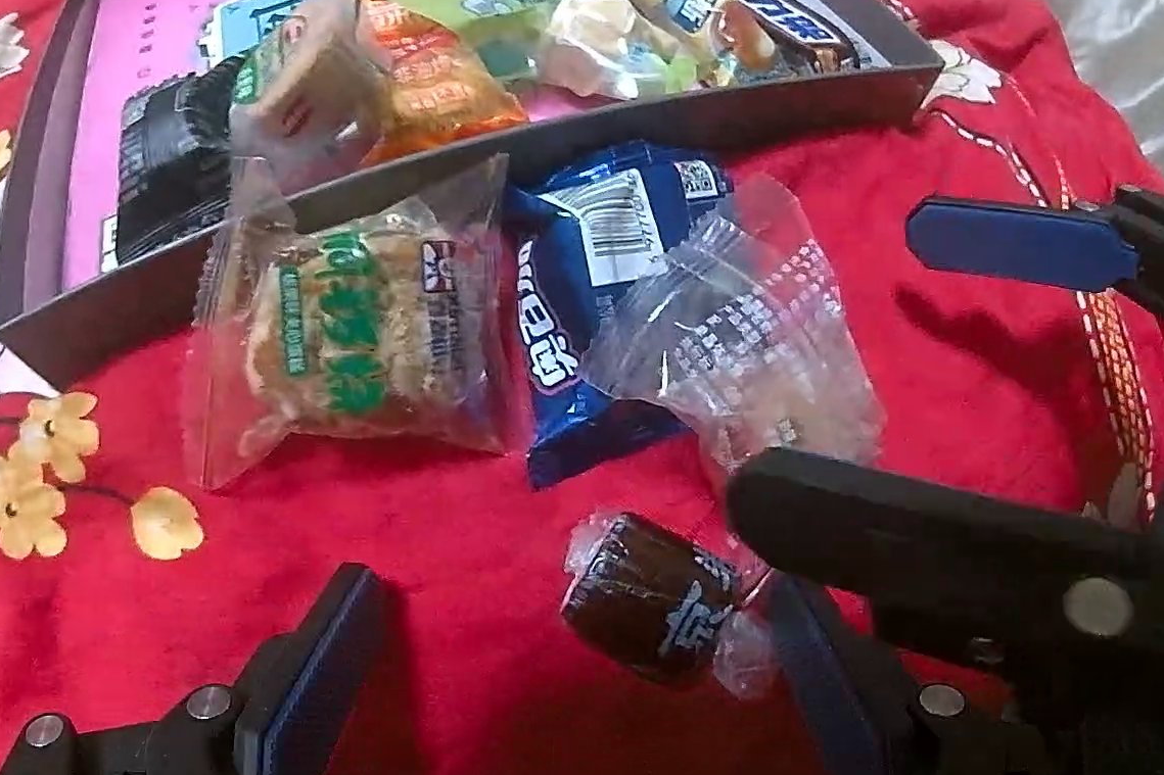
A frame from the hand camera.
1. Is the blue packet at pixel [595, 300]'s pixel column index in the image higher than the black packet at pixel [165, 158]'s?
Yes.
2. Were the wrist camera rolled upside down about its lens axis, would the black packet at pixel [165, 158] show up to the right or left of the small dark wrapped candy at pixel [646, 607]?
Right.
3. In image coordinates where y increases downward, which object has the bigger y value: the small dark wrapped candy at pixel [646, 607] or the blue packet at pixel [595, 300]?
The small dark wrapped candy.
